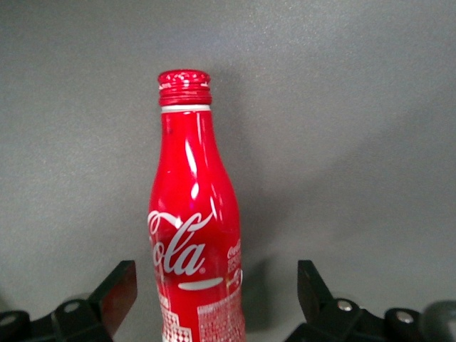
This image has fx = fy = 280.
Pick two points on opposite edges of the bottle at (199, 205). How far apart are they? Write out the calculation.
Real size ≈ 4.4 cm
Edges: (149, 208), (237, 204)
Size in pixels = sqrt((237 - 149)^2 + (208 - 204)^2) = 88 px
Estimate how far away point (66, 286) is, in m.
0.193
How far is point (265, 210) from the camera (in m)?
0.185
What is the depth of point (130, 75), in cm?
17.0
